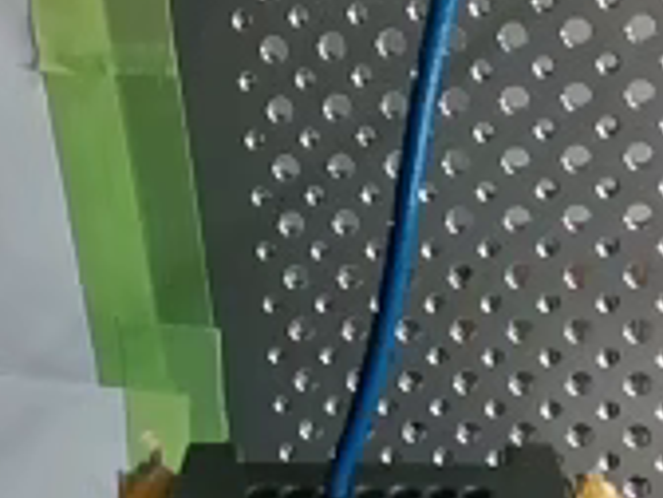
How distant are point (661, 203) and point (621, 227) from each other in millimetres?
15

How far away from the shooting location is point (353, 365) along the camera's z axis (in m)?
0.433

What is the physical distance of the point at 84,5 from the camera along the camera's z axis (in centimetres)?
41.7

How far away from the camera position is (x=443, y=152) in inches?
15.90

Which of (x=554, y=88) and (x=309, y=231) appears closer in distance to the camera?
(x=554, y=88)

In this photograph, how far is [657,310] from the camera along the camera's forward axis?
1.322 feet

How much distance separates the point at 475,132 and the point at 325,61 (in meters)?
0.055

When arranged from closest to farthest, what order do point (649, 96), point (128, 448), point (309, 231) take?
point (649, 96)
point (309, 231)
point (128, 448)

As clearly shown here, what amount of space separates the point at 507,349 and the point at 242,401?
4.04 inches

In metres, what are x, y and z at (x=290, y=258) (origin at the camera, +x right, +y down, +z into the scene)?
(-0.015, 0.004, 0.426)

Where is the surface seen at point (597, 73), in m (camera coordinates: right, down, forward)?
(0.085, -0.056, 0.386)

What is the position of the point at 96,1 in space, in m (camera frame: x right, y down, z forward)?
(-0.080, -0.083, 0.416)

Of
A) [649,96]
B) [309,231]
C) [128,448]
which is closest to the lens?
[649,96]

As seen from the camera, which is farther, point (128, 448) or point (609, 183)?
point (128, 448)

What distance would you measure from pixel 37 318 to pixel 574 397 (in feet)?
0.671

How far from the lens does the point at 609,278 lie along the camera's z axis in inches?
15.89

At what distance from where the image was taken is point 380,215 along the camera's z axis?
0.414 metres

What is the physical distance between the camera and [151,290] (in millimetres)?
442

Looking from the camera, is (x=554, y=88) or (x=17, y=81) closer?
(x=554, y=88)

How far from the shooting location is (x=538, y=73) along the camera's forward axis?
392 mm

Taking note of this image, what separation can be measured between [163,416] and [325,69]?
0.149 metres

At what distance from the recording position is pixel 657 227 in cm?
39.5

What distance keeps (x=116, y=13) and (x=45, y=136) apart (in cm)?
5.3
